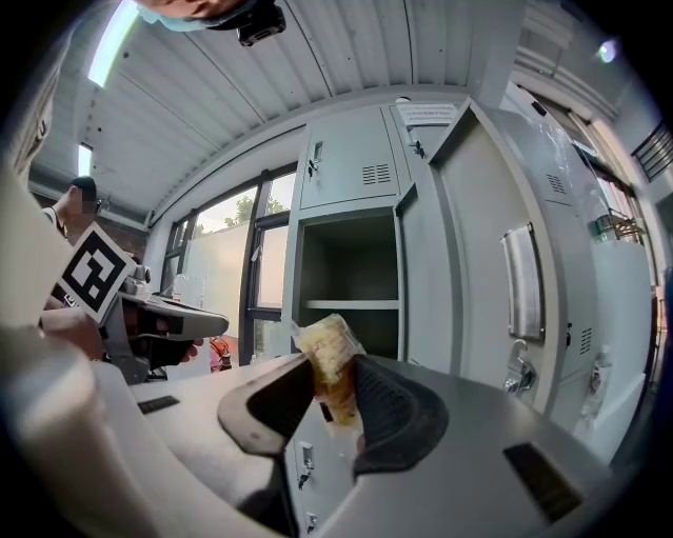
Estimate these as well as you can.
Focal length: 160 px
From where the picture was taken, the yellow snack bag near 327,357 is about 9 cm away.
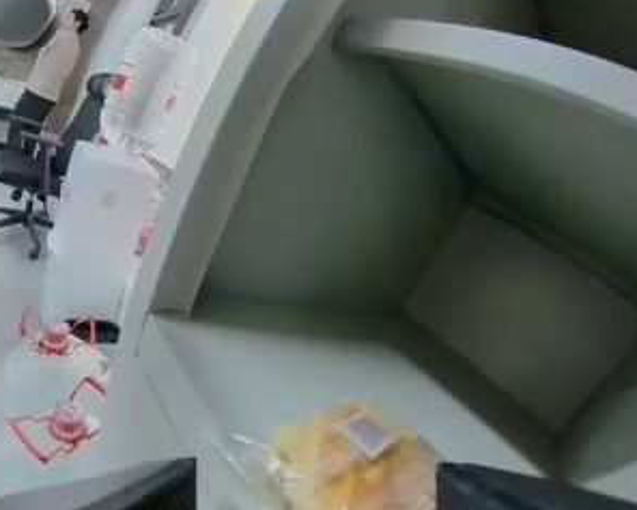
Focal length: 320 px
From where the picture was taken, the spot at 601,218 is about 22 cm away.
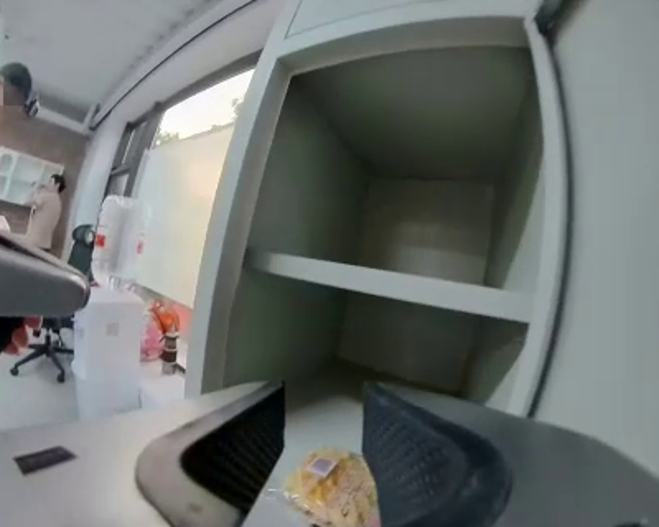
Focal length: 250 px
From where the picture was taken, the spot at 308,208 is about 37 cm away.
